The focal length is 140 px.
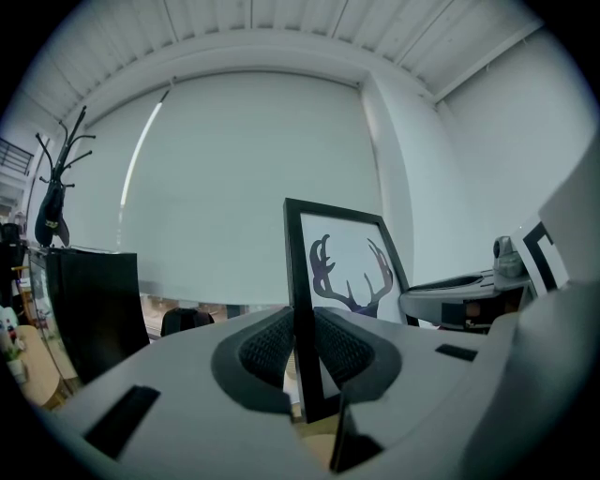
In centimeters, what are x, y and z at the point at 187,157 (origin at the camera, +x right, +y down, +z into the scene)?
(-65.9, -46.8, 62.8)

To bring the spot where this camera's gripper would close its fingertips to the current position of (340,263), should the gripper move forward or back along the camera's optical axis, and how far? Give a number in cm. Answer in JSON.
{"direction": "forward", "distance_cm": 2.9}

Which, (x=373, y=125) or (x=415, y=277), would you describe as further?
(x=373, y=125)

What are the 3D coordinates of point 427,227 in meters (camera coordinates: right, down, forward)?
(0.697, -0.060, 0.632)

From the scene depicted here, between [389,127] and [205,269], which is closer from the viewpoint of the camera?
[205,269]

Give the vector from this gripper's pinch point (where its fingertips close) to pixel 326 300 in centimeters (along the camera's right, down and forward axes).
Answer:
(1.5, 0.4, 1.3)

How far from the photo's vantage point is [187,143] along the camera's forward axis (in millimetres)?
626

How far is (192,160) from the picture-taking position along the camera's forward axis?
63.4 cm

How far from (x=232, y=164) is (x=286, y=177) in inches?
12.34

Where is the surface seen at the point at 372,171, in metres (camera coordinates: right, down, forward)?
(0.500, -0.471, 0.876)

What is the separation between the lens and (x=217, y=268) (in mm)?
642

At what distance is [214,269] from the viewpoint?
0.638 meters

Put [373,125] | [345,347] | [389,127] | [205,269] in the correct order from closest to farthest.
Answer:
[345,347], [205,269], [389,127], [373,125]

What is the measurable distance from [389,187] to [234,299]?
3.737 feet

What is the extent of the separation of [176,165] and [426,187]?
4.805 ft

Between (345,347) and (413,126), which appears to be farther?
(413,126)

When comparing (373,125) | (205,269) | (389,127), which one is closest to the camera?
(205,269)

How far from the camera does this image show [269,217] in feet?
2.338

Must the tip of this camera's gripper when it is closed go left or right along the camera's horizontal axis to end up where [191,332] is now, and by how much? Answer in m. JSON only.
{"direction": "left", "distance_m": 0.067}

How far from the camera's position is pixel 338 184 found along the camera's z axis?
0.809 meters

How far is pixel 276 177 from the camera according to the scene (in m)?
0.731

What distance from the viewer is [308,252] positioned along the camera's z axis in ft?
0.440

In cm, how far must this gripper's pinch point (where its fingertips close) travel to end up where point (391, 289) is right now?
10.3

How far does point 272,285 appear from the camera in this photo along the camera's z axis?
695 millimetres

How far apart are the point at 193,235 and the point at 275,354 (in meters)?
0.771

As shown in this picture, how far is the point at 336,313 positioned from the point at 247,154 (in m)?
0.873
